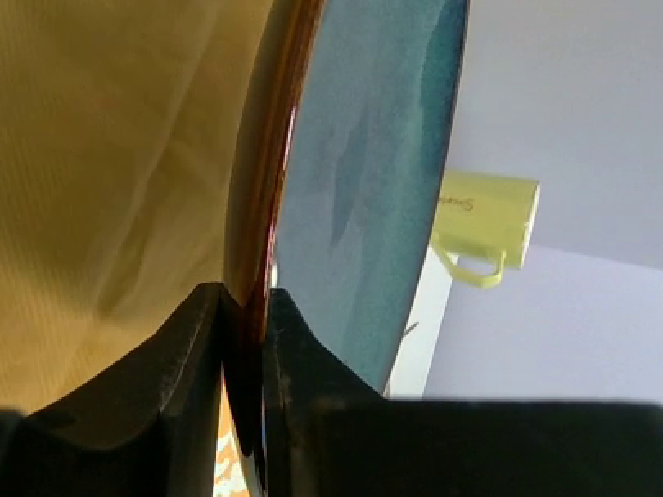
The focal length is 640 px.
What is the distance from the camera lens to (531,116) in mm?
641

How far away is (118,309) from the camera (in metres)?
0.231

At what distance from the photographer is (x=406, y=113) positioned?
0.225 meters

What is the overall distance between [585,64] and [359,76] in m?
0.416

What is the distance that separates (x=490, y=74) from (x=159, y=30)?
42.8 cm

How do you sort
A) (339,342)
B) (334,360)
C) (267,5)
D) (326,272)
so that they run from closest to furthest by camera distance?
(334,360), (326,272), (339,342), (267,5)

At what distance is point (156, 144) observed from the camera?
231mm

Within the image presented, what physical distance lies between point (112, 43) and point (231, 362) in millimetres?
130

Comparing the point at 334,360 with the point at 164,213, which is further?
the point at 164,213

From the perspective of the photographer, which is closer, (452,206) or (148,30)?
(148,30)

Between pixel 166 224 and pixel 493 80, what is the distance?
1.431ft

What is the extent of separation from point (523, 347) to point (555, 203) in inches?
9.87

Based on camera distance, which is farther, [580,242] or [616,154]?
[580,242]

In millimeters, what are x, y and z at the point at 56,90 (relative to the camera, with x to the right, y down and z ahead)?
(-82, -47, 182)

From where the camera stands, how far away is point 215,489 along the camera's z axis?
0.342 metres

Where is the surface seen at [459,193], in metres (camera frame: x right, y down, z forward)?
(0.114, -0.050, 0.591)

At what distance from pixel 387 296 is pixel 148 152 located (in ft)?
0.340

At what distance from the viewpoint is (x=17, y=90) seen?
16.9cm

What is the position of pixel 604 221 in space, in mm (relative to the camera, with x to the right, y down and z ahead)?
(336, -34, 823)

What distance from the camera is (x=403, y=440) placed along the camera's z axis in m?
0.034

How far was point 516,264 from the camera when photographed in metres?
0.585

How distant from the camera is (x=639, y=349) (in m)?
0.929

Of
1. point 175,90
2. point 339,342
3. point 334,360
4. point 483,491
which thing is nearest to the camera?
point 483,491
